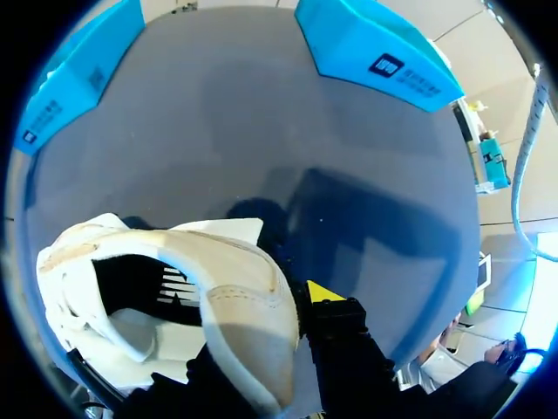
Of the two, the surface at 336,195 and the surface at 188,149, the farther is the surface at 336,195.
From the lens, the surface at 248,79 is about 212 millimeters away.
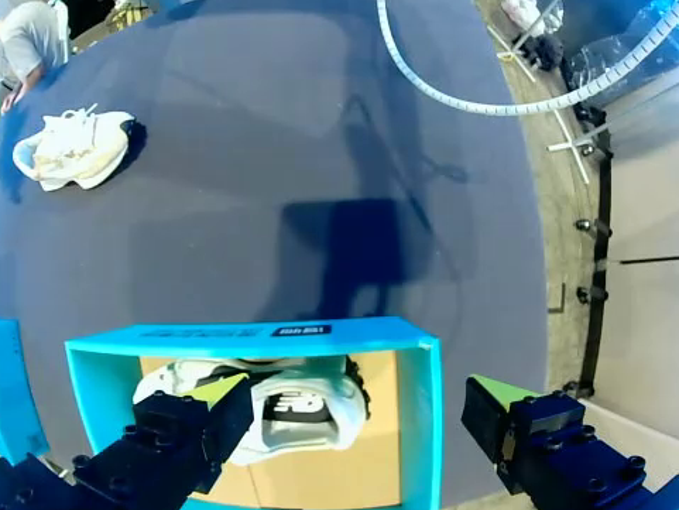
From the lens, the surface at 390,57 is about 389 millimeters away.
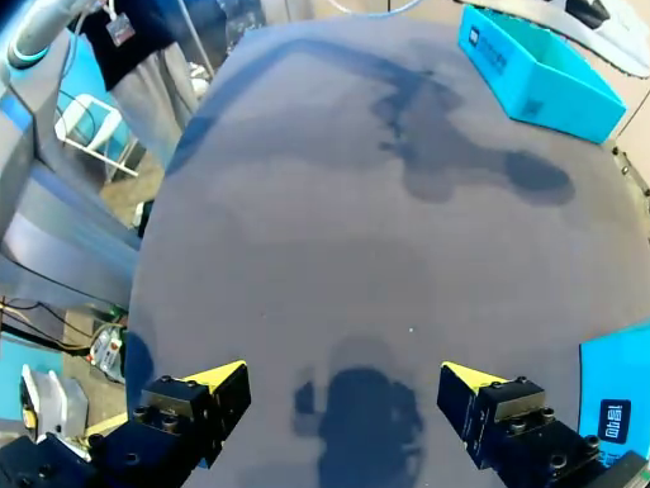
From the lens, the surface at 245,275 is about 316 millimeters away.
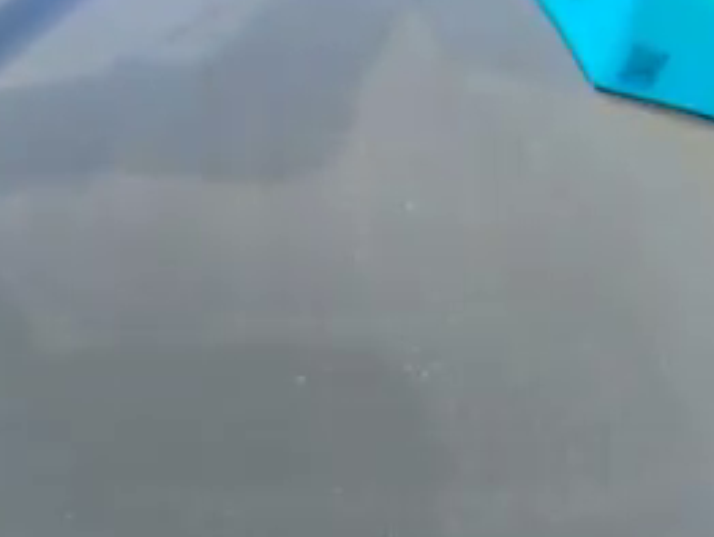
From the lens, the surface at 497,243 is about 369 millimeters away.
